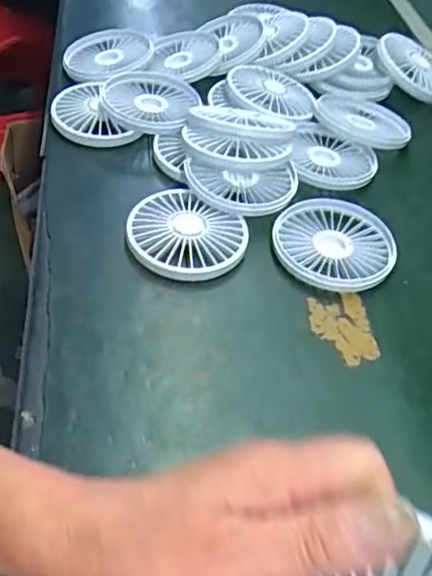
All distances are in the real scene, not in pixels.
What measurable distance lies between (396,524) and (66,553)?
4.27 inches

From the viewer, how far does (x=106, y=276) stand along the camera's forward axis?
1.370ft

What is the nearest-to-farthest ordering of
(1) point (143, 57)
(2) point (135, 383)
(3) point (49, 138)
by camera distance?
(2) point (135, 383)
(3) point (49, 138)
(1) point (143, 57)

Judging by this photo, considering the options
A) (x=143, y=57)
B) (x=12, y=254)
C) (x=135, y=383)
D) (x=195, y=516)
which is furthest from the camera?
(x=12, y=254)

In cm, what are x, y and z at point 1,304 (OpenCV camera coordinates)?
(-44.8, 3.5, 123.0)

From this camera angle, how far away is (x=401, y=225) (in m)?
0.491

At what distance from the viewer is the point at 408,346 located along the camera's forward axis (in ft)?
1.335

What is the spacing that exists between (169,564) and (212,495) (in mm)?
25

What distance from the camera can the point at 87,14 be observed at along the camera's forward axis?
93.3 centimetres

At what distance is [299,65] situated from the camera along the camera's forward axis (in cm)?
60.6

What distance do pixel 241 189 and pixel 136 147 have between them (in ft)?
0.367

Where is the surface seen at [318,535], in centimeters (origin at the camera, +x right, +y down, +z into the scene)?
(3.2, 7.7, 19.0)

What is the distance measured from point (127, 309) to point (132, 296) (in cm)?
1.2

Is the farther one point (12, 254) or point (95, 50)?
point (12, 254)

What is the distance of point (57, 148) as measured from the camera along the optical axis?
0.516 m

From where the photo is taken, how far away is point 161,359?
1.222 ft

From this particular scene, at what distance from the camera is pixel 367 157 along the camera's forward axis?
0.544 meters

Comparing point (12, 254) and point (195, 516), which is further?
point (12, 254)

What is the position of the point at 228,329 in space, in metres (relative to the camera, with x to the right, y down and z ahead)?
(0.008, 0.027, 0.397)

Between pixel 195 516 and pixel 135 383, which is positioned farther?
pixel 135 383

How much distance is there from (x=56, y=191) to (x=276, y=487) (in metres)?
0.344

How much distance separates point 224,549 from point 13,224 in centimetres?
127.9

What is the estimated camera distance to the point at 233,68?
23.49 inches
